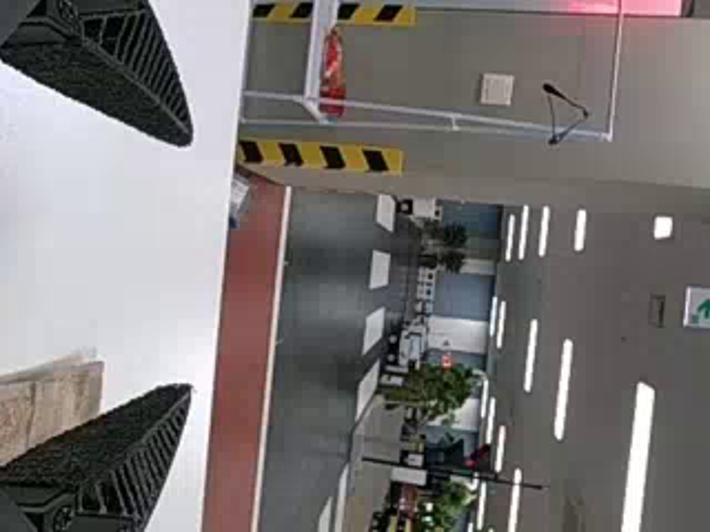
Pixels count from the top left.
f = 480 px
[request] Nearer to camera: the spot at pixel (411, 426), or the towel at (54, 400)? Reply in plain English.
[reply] That would be the towel at (54, 400).
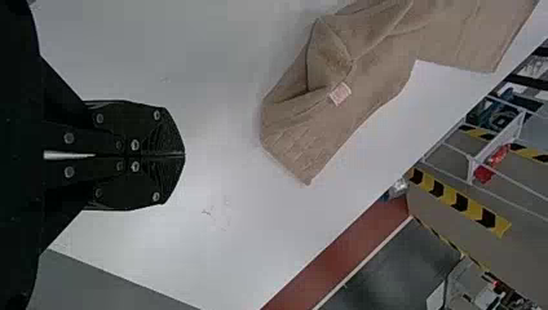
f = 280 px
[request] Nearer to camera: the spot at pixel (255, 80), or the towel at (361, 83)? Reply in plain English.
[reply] That would be the spot at pixel (255, 80).
